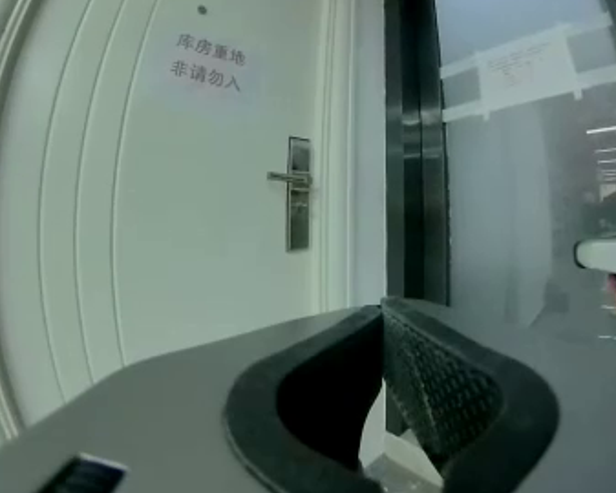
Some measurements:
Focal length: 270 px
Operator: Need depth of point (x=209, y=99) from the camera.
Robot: 63.9cm from the camera.
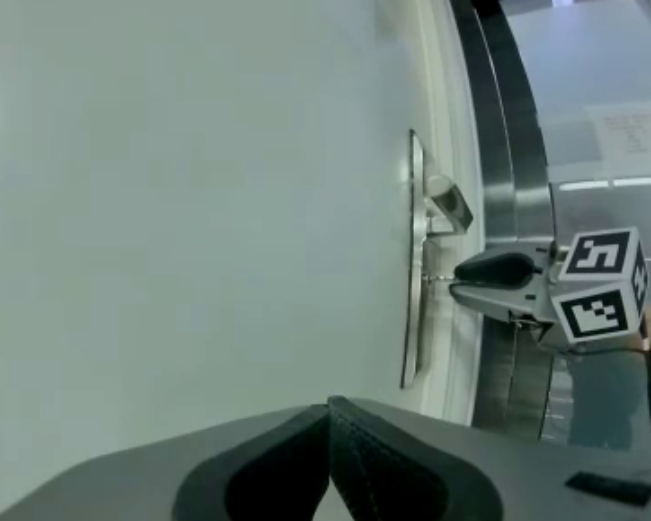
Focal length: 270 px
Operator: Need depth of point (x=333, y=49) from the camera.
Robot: 21.4cm from the camera.
